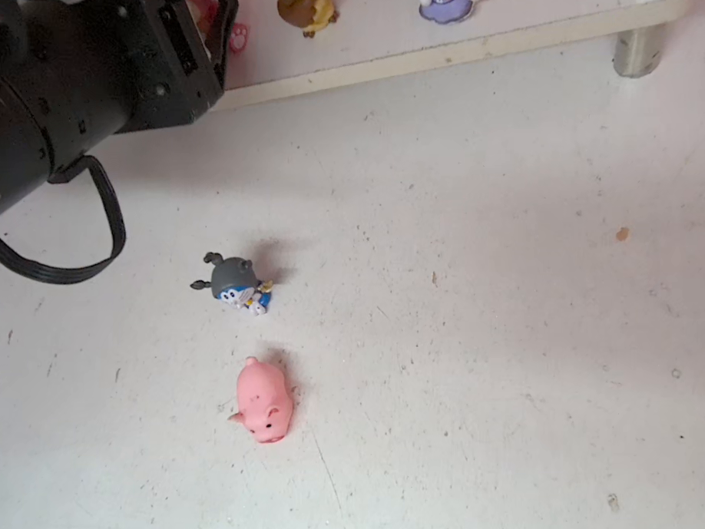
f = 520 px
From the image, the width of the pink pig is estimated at 3.5 centimetres.
